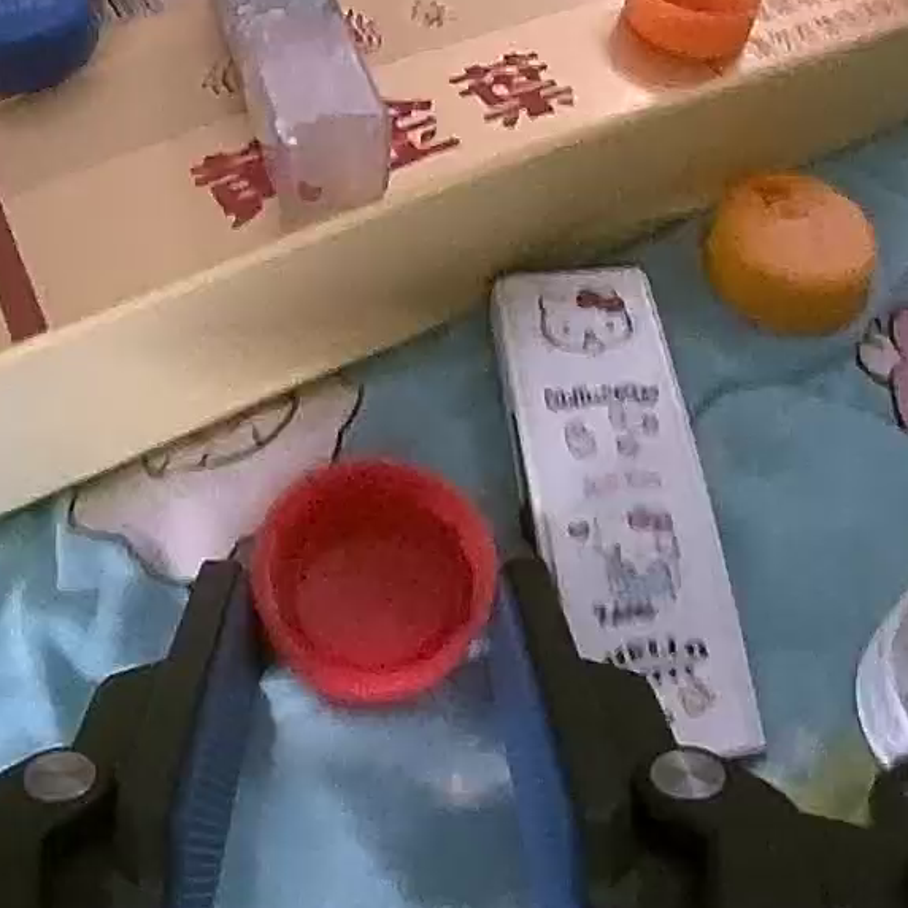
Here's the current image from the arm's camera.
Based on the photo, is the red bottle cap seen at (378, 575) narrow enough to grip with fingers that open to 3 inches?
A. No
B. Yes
B.
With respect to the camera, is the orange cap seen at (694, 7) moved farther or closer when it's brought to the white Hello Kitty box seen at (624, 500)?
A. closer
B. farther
A.
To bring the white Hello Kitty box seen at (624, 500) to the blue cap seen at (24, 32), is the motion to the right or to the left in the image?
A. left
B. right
A.
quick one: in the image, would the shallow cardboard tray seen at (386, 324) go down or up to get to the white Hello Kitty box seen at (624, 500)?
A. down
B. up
A.
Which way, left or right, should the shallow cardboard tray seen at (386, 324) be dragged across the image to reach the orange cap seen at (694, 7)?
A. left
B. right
B.
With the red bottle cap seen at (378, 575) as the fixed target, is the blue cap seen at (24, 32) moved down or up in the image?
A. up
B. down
B.
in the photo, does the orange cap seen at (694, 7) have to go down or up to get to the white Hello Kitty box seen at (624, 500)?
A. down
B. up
A.
